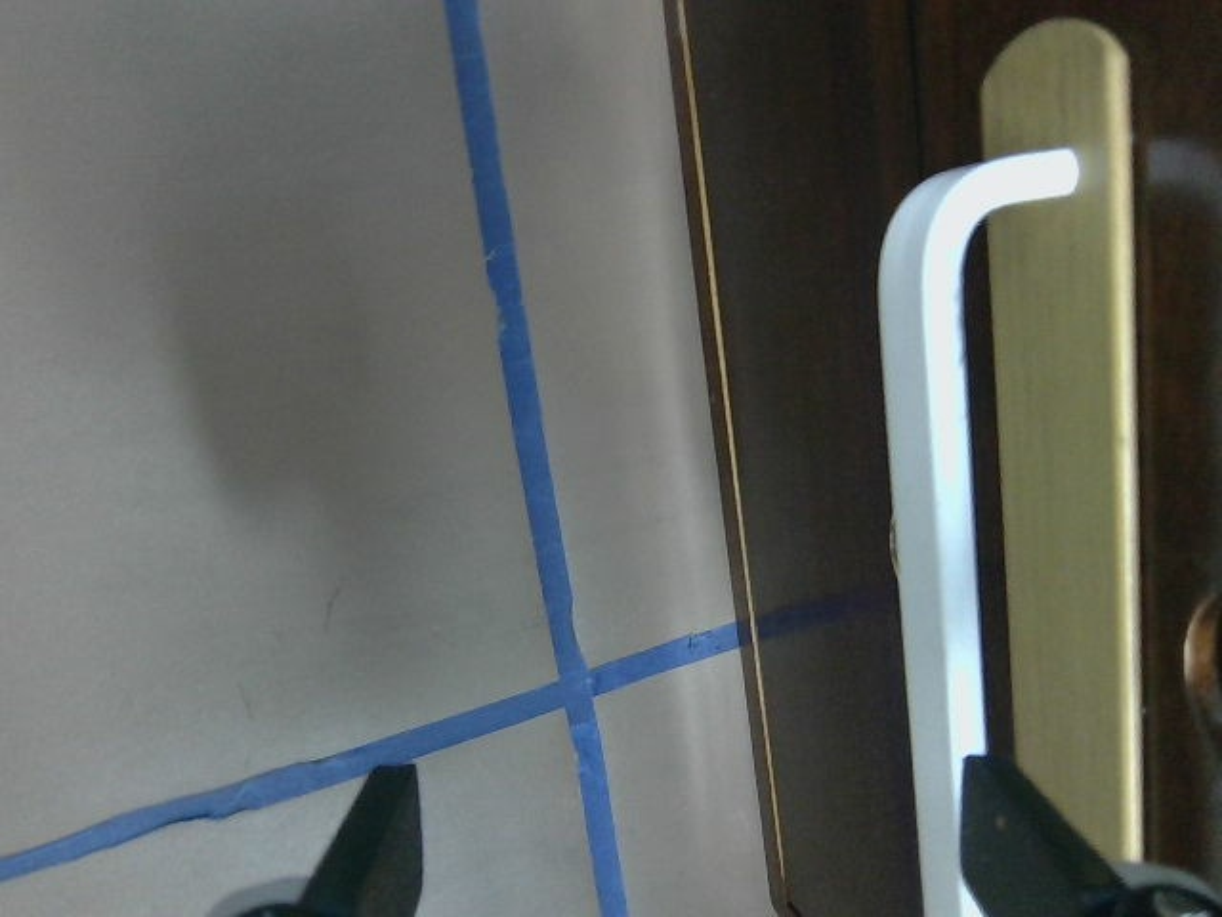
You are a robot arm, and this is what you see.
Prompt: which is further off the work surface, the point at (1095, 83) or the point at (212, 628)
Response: the point at (1095, 83)

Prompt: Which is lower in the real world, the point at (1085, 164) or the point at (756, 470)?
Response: the point at (756, 470)

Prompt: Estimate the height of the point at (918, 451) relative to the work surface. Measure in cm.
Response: 15.0 centimetres

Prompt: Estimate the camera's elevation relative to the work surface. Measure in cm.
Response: 27.4 centimetres

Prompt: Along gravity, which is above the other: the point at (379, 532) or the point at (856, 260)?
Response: the point at (856, 260)

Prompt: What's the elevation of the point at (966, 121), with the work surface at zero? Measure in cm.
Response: 13.5 centimetres

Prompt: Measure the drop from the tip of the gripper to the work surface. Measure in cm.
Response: 13.9 centimetres

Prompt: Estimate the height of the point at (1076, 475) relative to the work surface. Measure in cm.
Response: 15.9 centimetres

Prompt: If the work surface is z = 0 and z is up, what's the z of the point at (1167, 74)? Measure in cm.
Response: 17.4 centimetres

